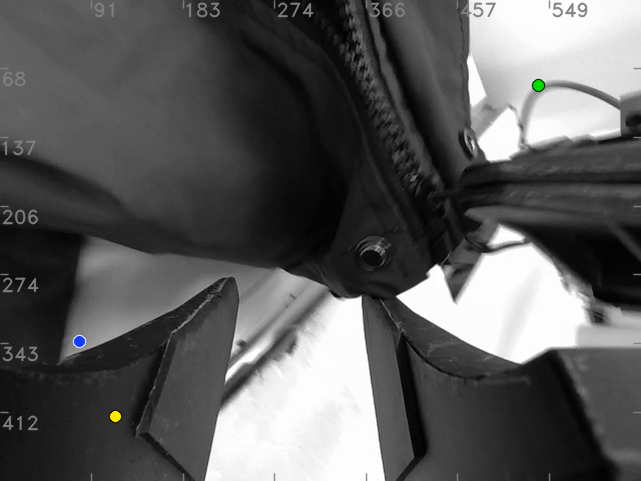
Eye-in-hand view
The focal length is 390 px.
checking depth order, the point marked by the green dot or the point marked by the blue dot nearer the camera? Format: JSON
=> {"result": "point marked by the blue dot"}
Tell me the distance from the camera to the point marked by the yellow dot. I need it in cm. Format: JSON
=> {"result_cm": 6.1}
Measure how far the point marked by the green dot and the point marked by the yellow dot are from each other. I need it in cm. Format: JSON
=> {"result_cm": 73.0}
